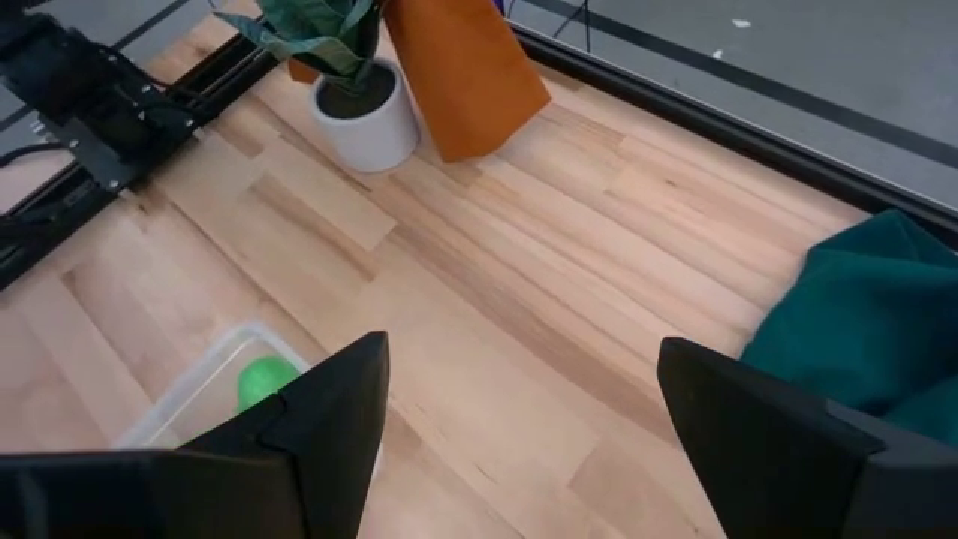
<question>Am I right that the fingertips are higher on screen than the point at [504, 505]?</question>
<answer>Yes.</answer>
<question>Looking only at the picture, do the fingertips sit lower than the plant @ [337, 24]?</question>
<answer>Yes.</answer>
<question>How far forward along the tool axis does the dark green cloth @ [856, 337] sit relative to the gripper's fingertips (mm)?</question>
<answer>The along-axis distance from the fingertips to the dark green cloth @ [856, 337] works out to 215 mm.</answer>
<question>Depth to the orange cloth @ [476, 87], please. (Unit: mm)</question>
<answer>The depth at the orange cloth @ [476, 87] is 447 mm.</answer>
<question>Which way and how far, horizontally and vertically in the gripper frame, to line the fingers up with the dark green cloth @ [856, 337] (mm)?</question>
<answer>The in-plane displacement from the gripper axis to the dark green cloth @ [856, 337] amounts to 264 mm to the right and 109 mm down.</answer>
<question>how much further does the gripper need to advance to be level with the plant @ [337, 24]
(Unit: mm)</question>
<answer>The remaining forward travel before the fingers are even with the plant @ [337, 24] is 345 mm.</answer>
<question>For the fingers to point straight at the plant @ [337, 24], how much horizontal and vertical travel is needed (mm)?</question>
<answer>For a straight-on approach to the plant @ [337, 24], shift the end effector 124 mm to the left and 107 mm up.</answer>
